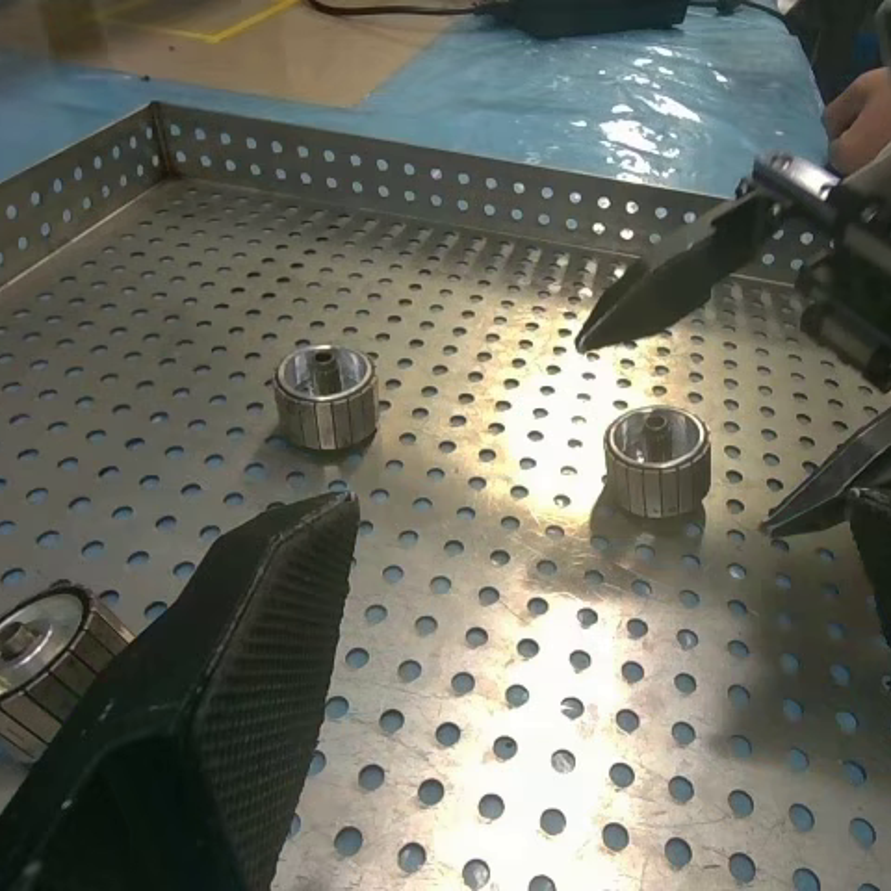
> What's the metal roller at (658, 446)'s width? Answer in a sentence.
The metal roller at (658, 446) is approximately 0.035 m in width.
